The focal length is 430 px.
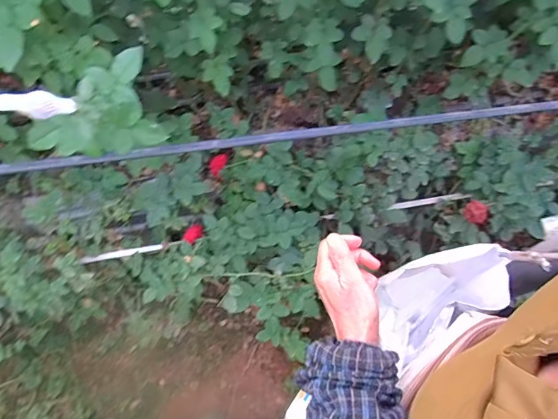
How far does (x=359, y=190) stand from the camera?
1.091m

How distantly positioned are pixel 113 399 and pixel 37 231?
58.2 centimetres

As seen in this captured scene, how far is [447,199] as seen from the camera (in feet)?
4.032

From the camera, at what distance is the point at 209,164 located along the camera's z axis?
3.748 ft

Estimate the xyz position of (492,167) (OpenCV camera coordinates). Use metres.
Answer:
(0.550, -0.108, 1.107)

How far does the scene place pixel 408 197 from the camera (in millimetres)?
1175

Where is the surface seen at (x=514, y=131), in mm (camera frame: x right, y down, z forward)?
(670, -222, 1225)

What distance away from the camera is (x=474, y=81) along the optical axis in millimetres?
990

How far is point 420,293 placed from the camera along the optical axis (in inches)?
31.03

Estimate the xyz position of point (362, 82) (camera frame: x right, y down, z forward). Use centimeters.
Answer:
(21.7, -32.8, 111.0)

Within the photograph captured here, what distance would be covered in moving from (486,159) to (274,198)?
0.565 meters

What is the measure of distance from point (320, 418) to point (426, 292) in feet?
1.536

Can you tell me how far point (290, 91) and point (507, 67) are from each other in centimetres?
50.7

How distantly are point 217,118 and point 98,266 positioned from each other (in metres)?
0.550

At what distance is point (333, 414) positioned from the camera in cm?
37.7

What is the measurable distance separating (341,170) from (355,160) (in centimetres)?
4.0

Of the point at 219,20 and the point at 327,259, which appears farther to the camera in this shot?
the point at 219,20

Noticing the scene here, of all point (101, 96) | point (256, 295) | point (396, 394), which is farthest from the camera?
point (256, 295)

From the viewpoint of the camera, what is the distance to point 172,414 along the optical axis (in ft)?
4.247

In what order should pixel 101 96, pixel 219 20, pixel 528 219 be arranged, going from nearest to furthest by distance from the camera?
pixel 101 96 < pixel 219 20 < pixel 528 219

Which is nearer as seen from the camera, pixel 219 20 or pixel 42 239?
pixel 219 20

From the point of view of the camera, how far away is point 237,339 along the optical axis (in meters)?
1.373
